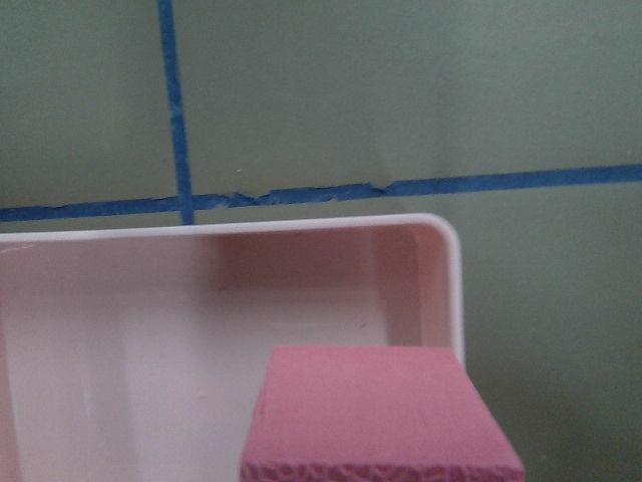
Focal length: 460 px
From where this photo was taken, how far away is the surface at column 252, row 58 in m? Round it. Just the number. 0.30
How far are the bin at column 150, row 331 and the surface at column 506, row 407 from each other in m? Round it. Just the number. 0.24
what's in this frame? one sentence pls A blurry close view of a pale pink open container on a greyish surface marked with blue tape lines, with a pinkish-red blocky object at the bottom edge.
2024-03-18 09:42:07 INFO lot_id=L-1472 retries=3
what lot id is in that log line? The lot id is L-1472.
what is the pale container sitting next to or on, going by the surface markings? It's on a greyish surface, overlapping the end of a blue line.
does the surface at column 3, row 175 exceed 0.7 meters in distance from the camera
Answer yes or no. no
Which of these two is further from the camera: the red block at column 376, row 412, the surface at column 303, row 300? surface at column 303, row 300
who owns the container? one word Unknown
